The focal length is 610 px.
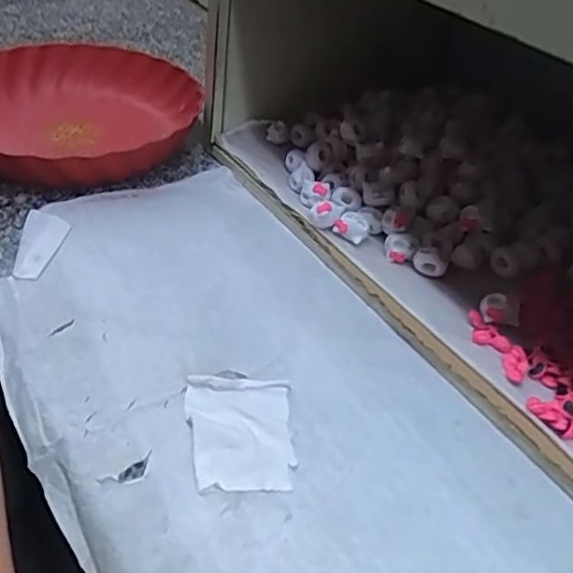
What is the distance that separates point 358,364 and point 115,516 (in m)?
0.180

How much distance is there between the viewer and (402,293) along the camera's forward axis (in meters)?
0.466

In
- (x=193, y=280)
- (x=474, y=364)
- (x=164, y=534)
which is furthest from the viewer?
(x=193, y=280)

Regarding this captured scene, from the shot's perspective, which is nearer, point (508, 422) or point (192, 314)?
point (508, 422)

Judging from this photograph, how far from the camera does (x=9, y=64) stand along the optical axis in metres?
0.623

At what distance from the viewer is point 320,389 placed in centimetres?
39.2

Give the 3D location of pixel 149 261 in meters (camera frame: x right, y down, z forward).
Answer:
(-0.106, -0.019, 0.464)

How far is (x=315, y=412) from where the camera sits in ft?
1.235

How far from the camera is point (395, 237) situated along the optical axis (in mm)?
481

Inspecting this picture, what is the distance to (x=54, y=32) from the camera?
0.819m

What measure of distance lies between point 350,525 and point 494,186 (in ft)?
1.163

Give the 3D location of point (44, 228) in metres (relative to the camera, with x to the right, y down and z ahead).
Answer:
(-0.191, -0.046, 0.472)

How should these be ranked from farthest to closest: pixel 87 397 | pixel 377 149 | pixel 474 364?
pixel 377 149, pixel 474 364, pixel 87 397

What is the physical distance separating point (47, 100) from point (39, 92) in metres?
0.013

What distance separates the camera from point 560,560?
326 millimetres

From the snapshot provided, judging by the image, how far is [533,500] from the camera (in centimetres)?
34.8

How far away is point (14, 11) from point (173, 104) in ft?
1.403

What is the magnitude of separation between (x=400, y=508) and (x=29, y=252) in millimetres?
315

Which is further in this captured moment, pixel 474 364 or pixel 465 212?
pixel 465 212

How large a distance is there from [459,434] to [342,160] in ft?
0.928

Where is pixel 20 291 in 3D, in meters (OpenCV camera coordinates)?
(-0.189, 0.003, 0.427)

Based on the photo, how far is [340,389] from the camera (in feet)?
1.293

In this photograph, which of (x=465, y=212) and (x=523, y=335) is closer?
(x=523, y=335)
